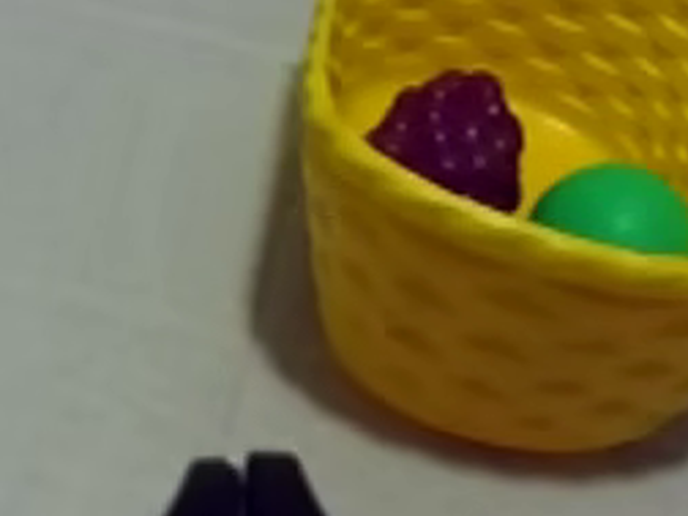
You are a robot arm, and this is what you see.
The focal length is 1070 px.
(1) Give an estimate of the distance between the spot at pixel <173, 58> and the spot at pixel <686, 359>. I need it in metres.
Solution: Approx. 0.261 metres
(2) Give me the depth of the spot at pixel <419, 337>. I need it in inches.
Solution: Approx. 11.8 inches
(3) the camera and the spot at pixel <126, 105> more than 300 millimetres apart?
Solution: Yes
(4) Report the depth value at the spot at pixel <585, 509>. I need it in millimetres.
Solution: Approx. 328 millimetres
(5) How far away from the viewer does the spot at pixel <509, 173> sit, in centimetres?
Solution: Approx. 38.3 centimetres
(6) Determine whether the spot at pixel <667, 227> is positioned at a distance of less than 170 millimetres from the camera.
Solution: No
